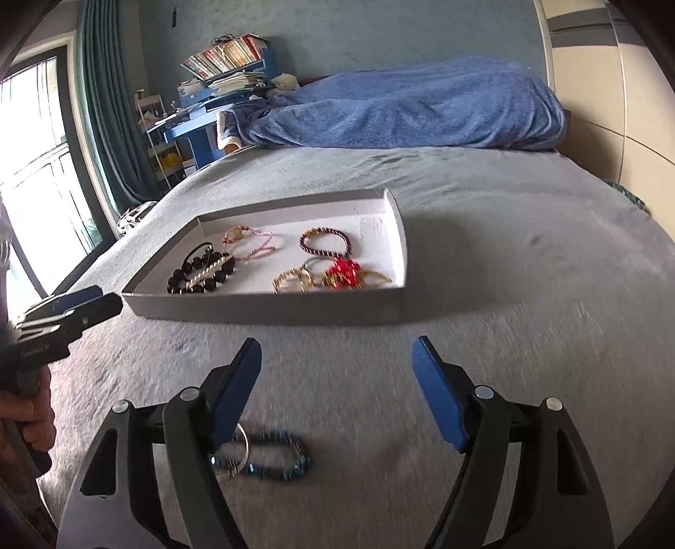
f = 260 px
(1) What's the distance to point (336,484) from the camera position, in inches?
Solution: 4.1 inches
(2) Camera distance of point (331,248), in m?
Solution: 0.281 meters
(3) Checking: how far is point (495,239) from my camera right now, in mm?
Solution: 258 millimeters
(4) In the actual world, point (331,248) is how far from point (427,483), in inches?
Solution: 9.3 inches
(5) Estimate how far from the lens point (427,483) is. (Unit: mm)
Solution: 96 millimeters
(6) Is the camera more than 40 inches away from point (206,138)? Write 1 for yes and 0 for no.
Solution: 1
